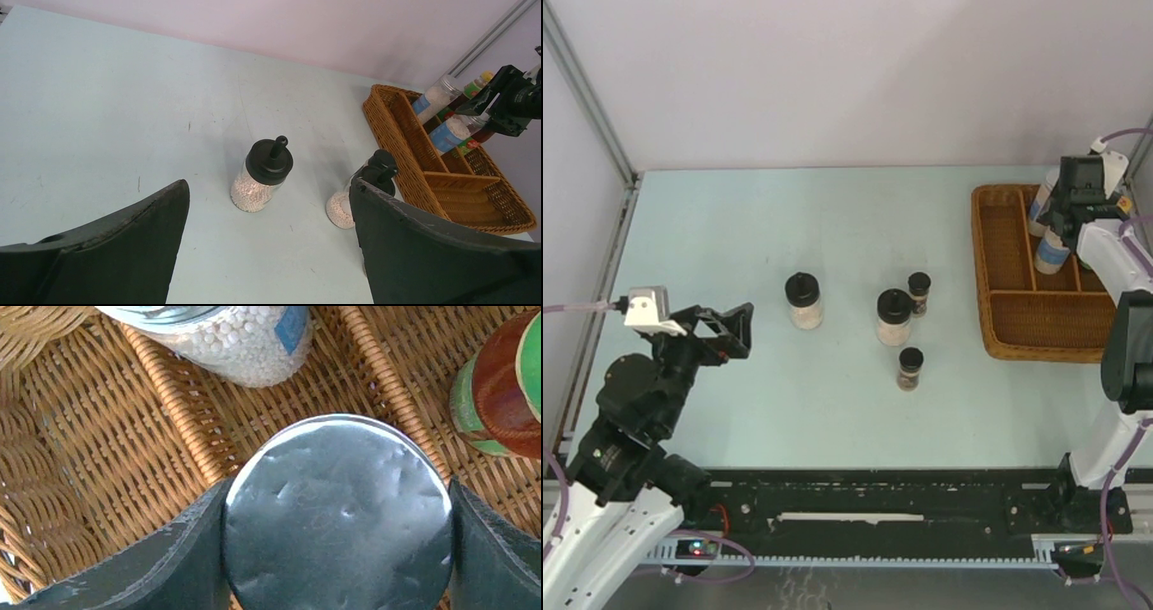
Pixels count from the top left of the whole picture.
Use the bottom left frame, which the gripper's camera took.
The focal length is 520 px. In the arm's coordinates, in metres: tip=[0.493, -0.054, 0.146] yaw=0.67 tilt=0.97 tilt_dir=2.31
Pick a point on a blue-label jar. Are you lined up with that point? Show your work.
Blue-label jar: pixel (339, 546)
Spot straight below the gripper: (341, 496)
Offset right in the image ≈ 0.002 m
Offset up in the image ≈ -0.010 m
Image right, in the arm's axes = (cos(yaw), sin(yaw)) = (cos(0.67), sin(0.67)) = (0.784, 0.621)
Image up, in the arm's axes = (-sin(yaw), cos(yaw)) = (-0.621, 0.784)
Move = offset right × image right + offset up × image up = 0.002 × (0.784, 0.621) + (-0.010) × (-0.621, 0.784) = (0.008, -0.007) m
Target = tip + move = (0.493, -0.054) + (0.008, -0.007) = (0.501, -0.061) m
Length of the move = √(0.008² + (-0.007)²) = 0.011 m
Lined up (within 0.02 m)? 0.011 < 0.02, so yes
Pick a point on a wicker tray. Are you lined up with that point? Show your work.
Wicker tray: pixel (4, 426)
Spot straight below the gripper: (341, 496)
Offset right in the image ≈ -0.181 m
Offset up in the image ≈ 0.029 m
Image right, in the arm's axes = (cos(yaw), sin(yaw)) = (cos(0.67), sin(0.67)) = (0.784, 0.621)
Image up, in the arm's axes = (-sin(yaw), cos(yaw)) = (-0.621, 0.784)
Move = offset right × image right + offset up × image up = -0.181 × (0.784, 0.621) + 0.029 × (-0.621, 0.784) = (-0.160, -0.090) m
Target = tip + move = (0.493, -0.054) + (-0.160, -0.090) = (0.333, -0.144) m
Length of the move = √((-0.160)² + (-0.090)²) = 0.184 m
Lined up (within 0.02 m)? 0.184 ≥ 0.02, so no
